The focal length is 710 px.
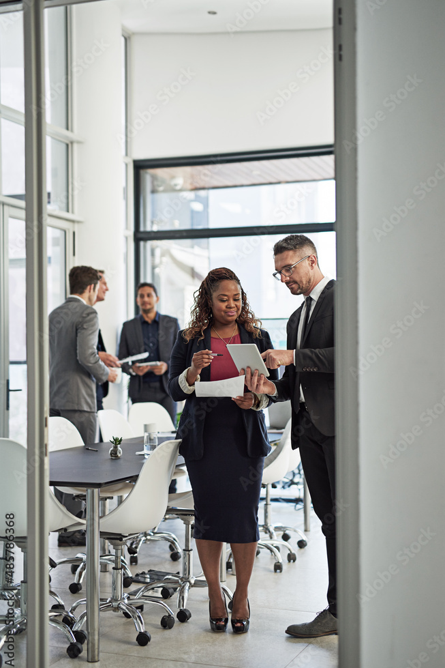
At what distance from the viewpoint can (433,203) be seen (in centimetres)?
229

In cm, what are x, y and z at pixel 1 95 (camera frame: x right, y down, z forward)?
(-144, -155, 463)

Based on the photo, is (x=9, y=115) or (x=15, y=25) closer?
(x=15, y=25)

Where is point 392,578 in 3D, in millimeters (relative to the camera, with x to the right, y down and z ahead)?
(541, 778, 2256)

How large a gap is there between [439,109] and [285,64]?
5342 millimetres

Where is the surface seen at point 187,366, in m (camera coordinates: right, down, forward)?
(-0.17, 0.16, 3.51)

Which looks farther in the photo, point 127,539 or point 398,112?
point 127,539

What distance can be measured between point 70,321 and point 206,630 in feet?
8.14

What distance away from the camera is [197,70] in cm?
747

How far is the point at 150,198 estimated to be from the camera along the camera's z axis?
8.02m

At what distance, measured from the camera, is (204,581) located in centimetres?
393

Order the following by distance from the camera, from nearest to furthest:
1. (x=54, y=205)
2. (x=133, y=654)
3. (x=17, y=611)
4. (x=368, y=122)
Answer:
1. (x=368, y=122)
2. (x=17, y=611)
3. (x=133, y=654)
4. (x=54, y=205)

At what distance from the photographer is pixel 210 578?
3.43m

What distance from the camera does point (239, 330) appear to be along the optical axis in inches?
137

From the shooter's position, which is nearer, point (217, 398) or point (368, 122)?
point (368, 122)

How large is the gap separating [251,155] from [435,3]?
5331 mm

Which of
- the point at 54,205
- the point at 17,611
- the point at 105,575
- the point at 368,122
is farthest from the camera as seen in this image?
the point at 54,205

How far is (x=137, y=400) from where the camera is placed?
6638 millimetres

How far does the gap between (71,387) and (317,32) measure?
4.40m

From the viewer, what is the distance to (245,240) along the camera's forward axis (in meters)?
7.62

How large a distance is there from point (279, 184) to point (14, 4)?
16.7 ft

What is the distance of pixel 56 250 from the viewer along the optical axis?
6.89 m

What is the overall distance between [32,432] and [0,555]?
0.65m
